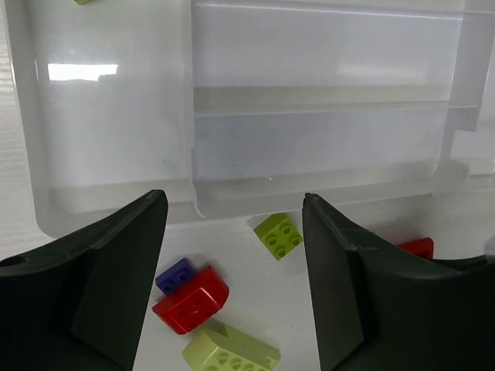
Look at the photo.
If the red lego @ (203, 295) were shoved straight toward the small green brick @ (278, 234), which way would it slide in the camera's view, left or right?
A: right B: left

A: right

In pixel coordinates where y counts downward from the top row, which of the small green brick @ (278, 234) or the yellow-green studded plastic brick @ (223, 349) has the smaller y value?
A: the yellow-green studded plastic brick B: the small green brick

B: the small green brick

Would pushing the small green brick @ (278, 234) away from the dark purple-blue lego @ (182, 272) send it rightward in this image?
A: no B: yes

B: yes

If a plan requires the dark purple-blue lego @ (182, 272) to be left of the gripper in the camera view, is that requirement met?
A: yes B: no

A: yes

